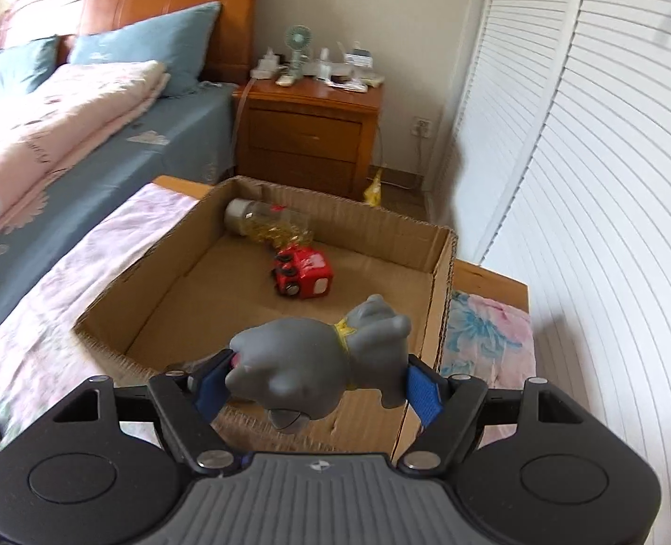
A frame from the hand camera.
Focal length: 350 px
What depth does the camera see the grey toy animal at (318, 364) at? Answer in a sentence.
It's 11.0 centimetres away.
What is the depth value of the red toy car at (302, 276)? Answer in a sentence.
I'd say 31.9 centimetres.
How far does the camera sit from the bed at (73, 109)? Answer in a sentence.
Its depth is about 65.6 centimetres.
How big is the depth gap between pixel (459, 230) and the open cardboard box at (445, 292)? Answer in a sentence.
Pixel (459, 230) is farther by 84.3 centimetres.
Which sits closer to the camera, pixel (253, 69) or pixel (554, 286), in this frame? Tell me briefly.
Going with pixel (554, 286).
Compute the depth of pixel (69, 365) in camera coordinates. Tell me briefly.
Depth: 25.9 centimetres.
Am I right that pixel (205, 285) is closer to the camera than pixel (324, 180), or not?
yes
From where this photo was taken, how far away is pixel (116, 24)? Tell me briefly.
Estimated at 98.4 centimetres.
